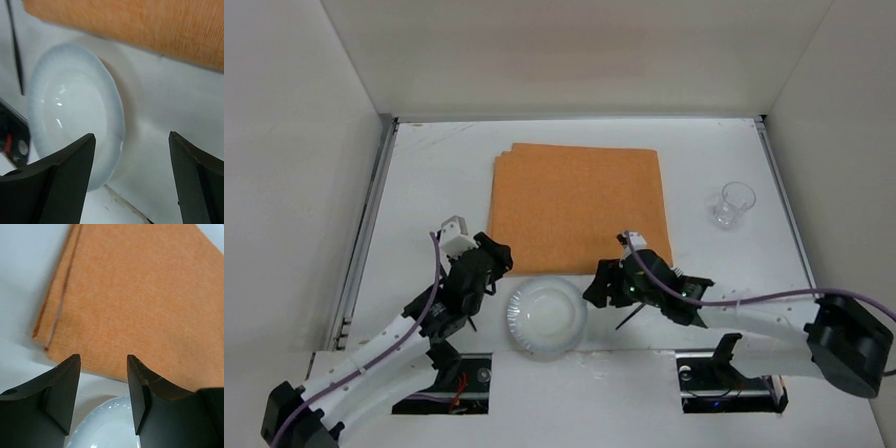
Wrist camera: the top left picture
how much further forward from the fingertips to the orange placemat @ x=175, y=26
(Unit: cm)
7.7 cm.
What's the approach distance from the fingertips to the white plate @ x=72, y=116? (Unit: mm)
86 mm.
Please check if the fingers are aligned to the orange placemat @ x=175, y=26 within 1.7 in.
Nope.
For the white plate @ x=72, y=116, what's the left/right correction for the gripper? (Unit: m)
Left 0.089 m.
